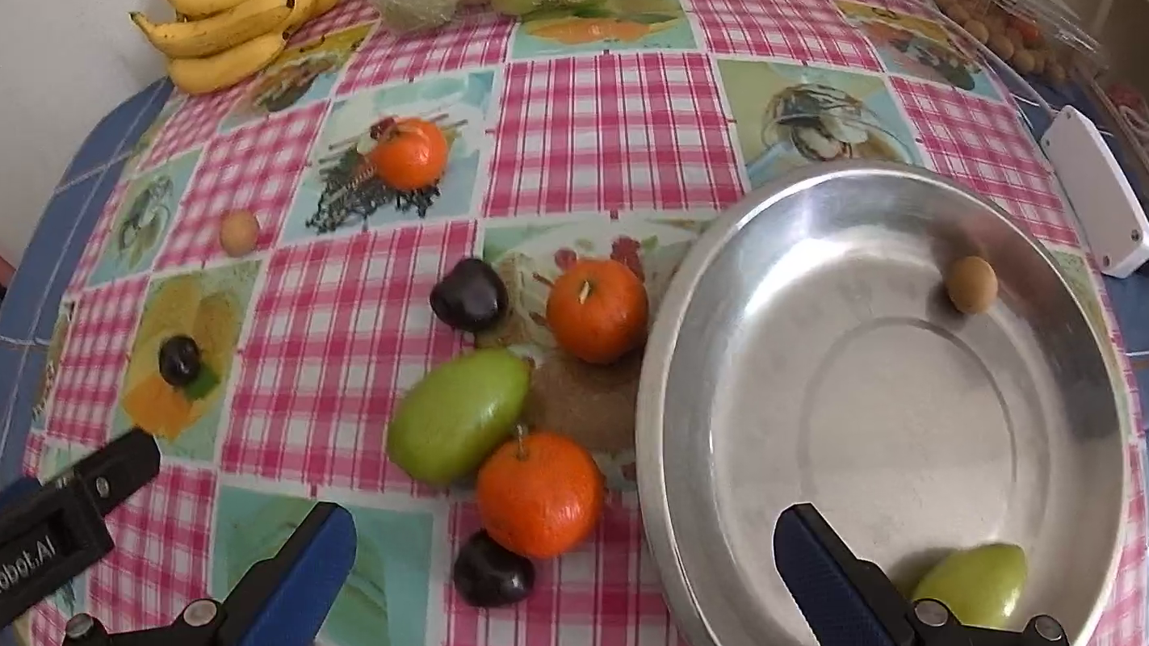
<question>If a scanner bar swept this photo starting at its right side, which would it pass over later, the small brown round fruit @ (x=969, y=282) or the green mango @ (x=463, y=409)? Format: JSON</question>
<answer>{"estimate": "the green mango"}</answer>
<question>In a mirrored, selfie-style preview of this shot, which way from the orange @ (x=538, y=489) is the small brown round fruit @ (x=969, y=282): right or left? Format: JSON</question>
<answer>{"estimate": "left"}</answer>
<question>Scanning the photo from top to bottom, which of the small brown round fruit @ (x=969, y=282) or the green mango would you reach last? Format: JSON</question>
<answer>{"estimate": "the green mango"}</answer>
